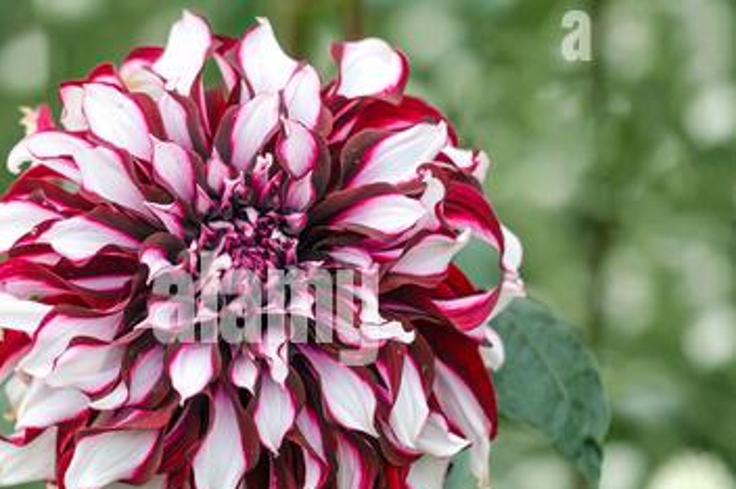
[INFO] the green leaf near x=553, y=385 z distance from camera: 0.678 m.
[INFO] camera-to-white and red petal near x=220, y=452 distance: 0.612 m.
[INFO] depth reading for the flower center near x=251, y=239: 0.626 m.
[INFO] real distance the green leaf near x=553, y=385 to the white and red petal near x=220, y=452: 0.110 m.
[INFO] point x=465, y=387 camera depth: 0.641 m.
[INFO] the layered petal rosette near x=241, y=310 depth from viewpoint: 0.618 m.
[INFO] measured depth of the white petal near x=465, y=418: 0.639 m.
